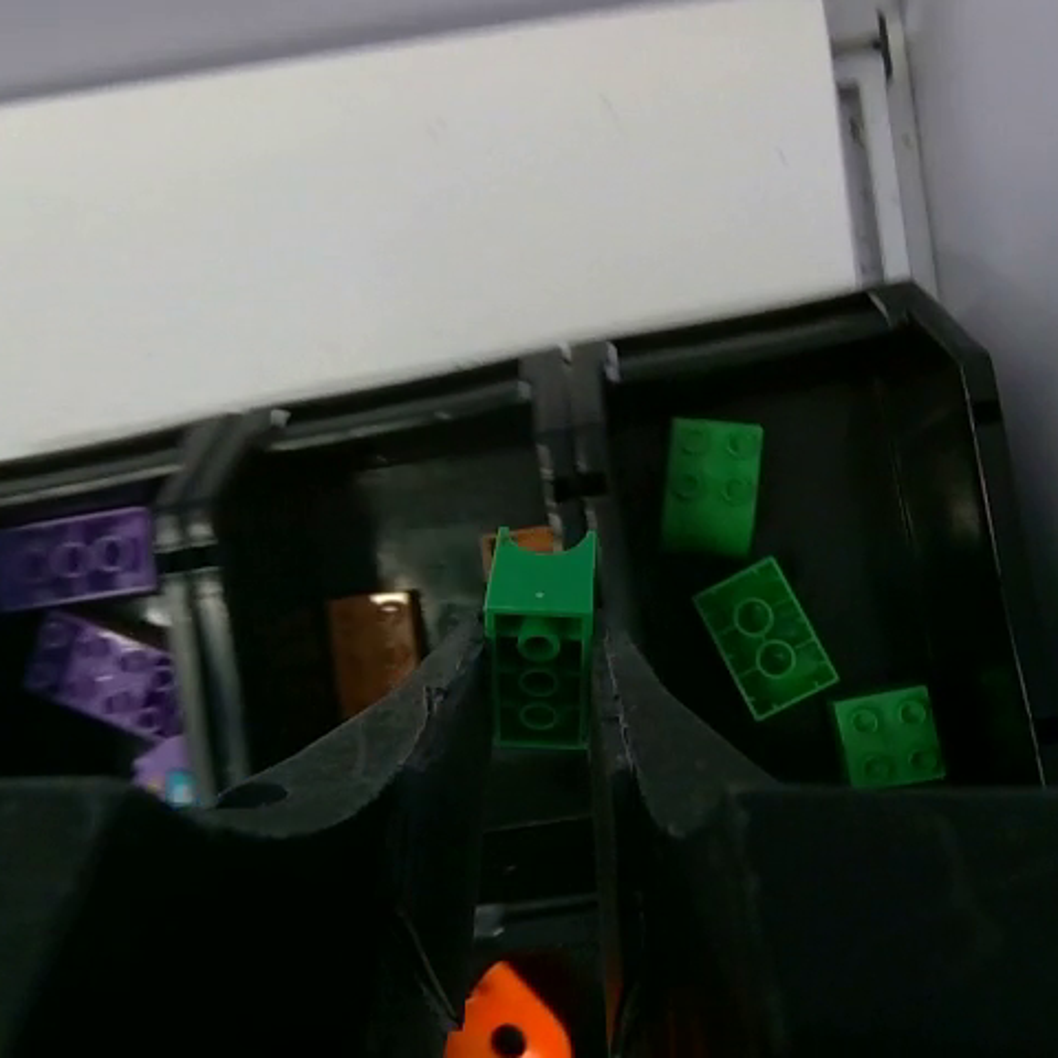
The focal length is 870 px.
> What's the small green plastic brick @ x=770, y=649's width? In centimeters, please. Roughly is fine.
Roughly 3 cm.
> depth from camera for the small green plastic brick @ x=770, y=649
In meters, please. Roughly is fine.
Roughly 0.30 m.
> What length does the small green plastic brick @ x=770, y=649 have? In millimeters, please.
Roughly 47 mm.
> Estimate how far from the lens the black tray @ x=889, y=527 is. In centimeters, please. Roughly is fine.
Roughly 31 cm.
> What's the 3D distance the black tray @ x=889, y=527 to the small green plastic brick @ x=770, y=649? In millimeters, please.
Roughly 64 mm.
